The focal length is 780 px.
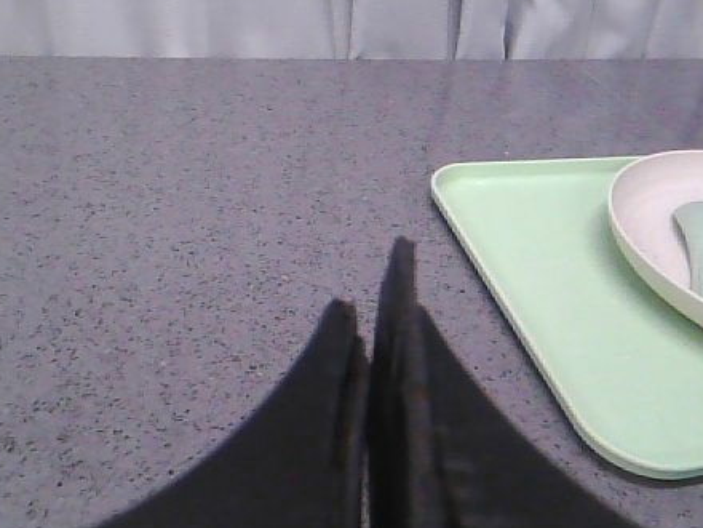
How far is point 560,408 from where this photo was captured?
371mm

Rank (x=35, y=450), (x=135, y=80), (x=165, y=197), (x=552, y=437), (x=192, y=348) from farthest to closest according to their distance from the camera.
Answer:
(x=135, y=80) → (x=165, y=197) → (x=192, y=348) → (x=552, y=437) → (x=35, y=450)

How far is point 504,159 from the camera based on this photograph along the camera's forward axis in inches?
22.96

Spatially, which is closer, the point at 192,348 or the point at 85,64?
the point at 192,348

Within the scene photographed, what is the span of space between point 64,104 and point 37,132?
0.049 metres

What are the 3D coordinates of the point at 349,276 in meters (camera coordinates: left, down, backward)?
(0.001, 0.007, -0.445)

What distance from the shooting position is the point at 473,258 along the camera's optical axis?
0.448m

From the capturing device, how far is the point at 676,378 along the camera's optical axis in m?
0.391

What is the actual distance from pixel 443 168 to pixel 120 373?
258mm

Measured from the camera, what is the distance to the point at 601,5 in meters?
0.771

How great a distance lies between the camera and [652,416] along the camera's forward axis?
36.9 centimetres

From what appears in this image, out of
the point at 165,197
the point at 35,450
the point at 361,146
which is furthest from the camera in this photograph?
the point at 361,146

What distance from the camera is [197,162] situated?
53.9cm

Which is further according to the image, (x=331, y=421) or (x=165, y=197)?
(x=165, y=197)

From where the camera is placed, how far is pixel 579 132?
63.8cm

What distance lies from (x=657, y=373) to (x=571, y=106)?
35.1 centimetres

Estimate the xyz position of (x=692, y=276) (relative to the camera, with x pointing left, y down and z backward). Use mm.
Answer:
(-198, 7, -453)

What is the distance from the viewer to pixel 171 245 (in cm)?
45.6

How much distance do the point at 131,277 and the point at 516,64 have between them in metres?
0.483

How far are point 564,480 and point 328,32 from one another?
0.684 meters

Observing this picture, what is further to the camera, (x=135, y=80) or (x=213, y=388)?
(x=135, y=80)

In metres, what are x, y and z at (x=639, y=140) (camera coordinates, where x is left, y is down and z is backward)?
(-0.239, -0.102, -0.636)

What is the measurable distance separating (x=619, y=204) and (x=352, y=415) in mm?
425
